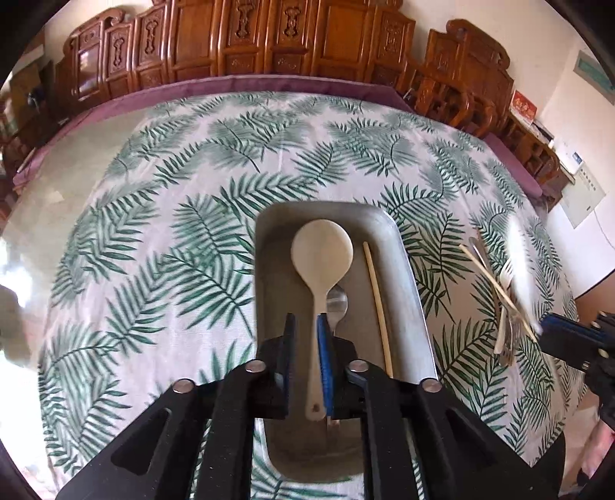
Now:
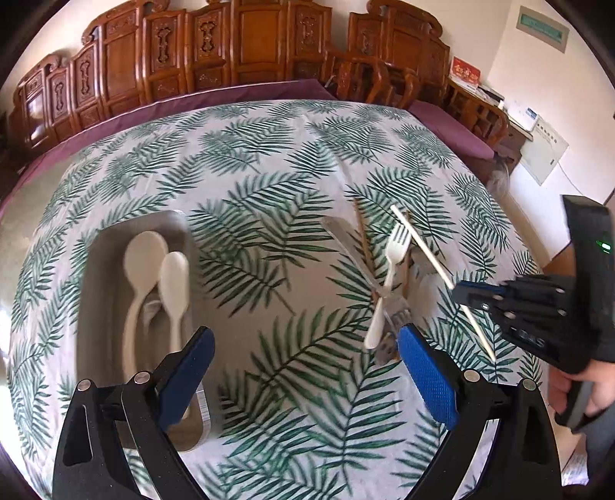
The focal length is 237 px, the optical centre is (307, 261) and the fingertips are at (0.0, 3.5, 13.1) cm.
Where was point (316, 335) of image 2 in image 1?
[468, 341]
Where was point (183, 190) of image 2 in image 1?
[333, 180]
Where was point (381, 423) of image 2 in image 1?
[496, 412]
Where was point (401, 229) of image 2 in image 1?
[510, 262]
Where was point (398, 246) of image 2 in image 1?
[507, 275]
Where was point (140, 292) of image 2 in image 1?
[322, 289]
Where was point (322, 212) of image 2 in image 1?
[459, 235]
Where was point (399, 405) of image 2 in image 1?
[506, 398]
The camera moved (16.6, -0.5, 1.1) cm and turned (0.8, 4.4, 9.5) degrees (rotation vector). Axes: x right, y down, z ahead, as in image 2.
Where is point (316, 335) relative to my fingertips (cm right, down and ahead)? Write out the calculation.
Same point in image 1: (468, 341)
Lens distortion: too large to triangulate
Estimated depth ≈ 20.9 cm
Right of the camera ≈ 0.8 cm
Down from the camera ≈ 6.7 cm
Offset = (right, down, depth) - fingertips = (0.8, 6.7, 20.9) - (0.0, 3.5, 13.1) = (0.8, 3.2, 7.8) cm
Between the fingers? no
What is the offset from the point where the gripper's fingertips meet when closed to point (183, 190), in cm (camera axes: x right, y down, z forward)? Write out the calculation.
Same point in image 1: (333, 180)
Lens distortion: too large to triangulate
Estimated depth ≈ 28.8 cm
Right of the camera ≈ -17.2 cm
Down from the camera ≈ -9.9 cm
Offset = (right, down, depth) - fingertips = (-17.2, -9.9, 28.8) - (0.0, 3.5, 13.1) = (-17.2, -13.4, 15.7) cm
Between the fingers? no
